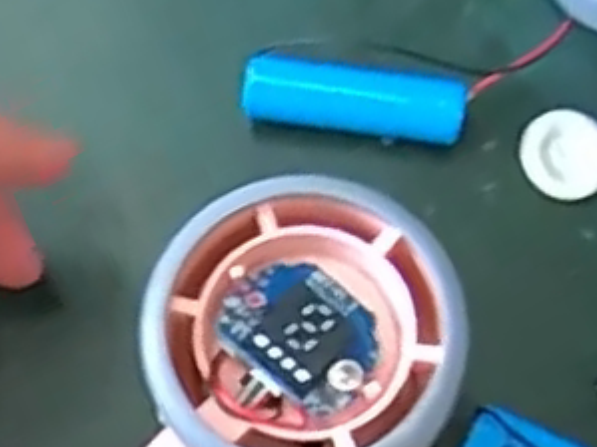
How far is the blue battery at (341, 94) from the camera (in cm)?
26.9
